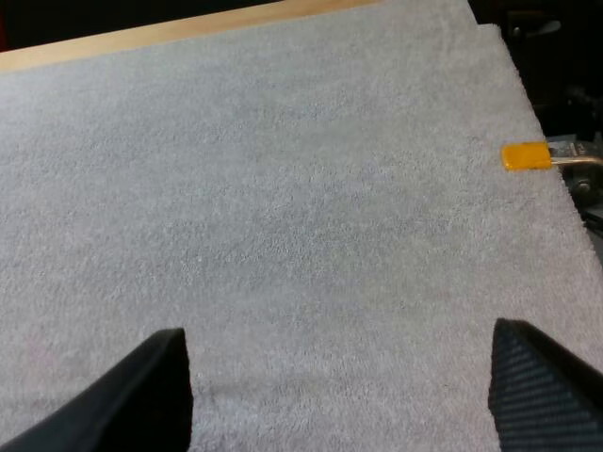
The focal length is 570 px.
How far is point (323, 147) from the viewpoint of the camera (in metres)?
0.521

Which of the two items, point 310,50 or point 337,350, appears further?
point 310,50

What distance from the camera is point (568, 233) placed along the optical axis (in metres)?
0.414

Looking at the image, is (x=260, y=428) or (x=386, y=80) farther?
(x=386, y=80)

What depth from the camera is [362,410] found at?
35.4cm

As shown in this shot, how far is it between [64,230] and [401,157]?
0.302 meters

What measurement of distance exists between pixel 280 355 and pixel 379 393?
72mm

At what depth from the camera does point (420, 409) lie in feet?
1.140

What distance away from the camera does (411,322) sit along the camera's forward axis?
387mm

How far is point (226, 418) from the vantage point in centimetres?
36.5

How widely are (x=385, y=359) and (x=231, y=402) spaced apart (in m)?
0.104

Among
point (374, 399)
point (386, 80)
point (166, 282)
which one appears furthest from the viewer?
point (386, 80)

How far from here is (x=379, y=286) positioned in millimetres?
411

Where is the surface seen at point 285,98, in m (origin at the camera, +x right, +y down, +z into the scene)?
(-0.023, -0.138, 0.580)

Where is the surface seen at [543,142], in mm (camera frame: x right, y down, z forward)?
(195, -77, 480)

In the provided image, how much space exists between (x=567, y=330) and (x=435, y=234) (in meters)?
0.113

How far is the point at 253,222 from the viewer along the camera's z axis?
0.474 m

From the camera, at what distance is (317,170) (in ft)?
1.645

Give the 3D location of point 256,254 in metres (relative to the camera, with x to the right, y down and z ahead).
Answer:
(-0.041, 0.016, 0.451)

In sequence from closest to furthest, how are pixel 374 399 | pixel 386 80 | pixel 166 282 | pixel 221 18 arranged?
pixel 374 399 < pixel 166 282 < pixel 386 80 < pixel 221 18

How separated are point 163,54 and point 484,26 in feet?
1.178

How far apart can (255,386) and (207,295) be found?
0.089m
